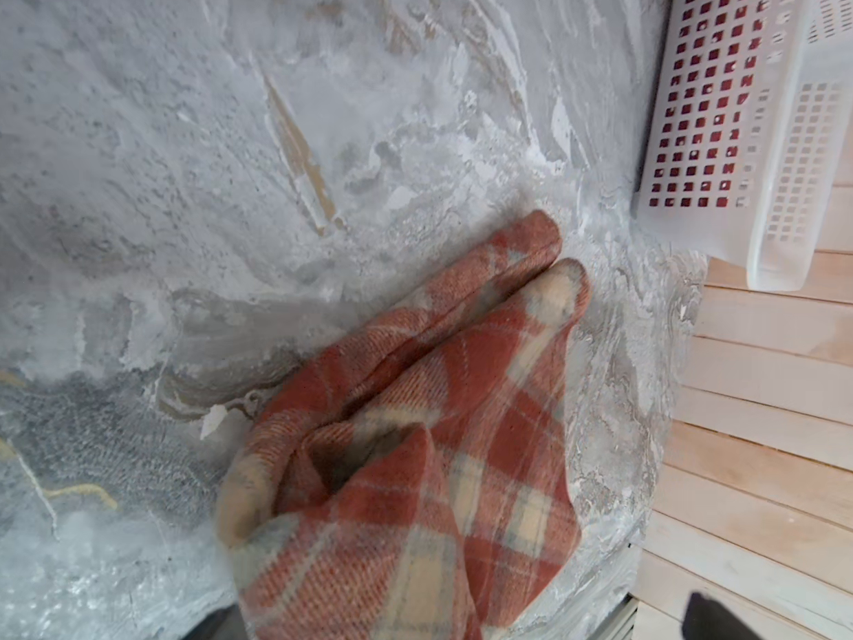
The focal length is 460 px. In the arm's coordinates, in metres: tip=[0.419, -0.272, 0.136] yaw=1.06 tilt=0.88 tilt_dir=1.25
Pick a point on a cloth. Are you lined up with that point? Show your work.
Cloth: pixel (400, 528)
Going straight down, the gripper lands at: (214, 439)
Offset right in the image ≈ 0.034 m
Offset up in the image ≈ -0.027 m
Image right, in the arm's axes = (cos(yaw), sin(yaw)) = (cos(1.06), sin(1.06)) = (0.489, 0.872)
Image up, in the arm's axes = (-sin(yaw), cos(yaw)) = (-0.872, 0.489)
Move = offset right × image right + offset up × image up = 0.034 × (0.489, 0.872) + (-0.027) × (-0.872, 0.489) = (0.040, 0.016) m
Target = tip + move = (0.419, -0.272) + (0.040, 0.016) = (0.459, -0.256) m
Length of the move = √(0.040² + 0.016²) = 0.043 m
Lined up (within 0.02 m)? 0.043 ≥ 0.02, so no
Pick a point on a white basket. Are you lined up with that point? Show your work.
White basket: pixel (757, 74)
Going straight down, the gripper lands at: (214, 439)
Offset right in the image ≈ 0.321 m
Offset up in the image ≈ 0.145 m
Image right, in the arm's axes = (cos(yaw), sin(yaw)) = (cos(1.06), sin(1.06)) = (0.489, 0.872)
Image up, in the arm's axes = (-sin(yaw), cos(yaw)) = (-0.872, 0.489)
Move = offset right × image right + offset up × image up = 0.321 × (0.489, 0.872) + 0.145 × (-0.872, 0.489) = (0.031, 0.351) m
Target = tip + move = (0.419, -0.272) + (0.031, 0.351) = (0.450, 0.079) m
Length of the move = √(0.031² + 0.351²) = 0.352 m
Lined up (within 0.02 m)? 0.352 ≥ 0.02, so no
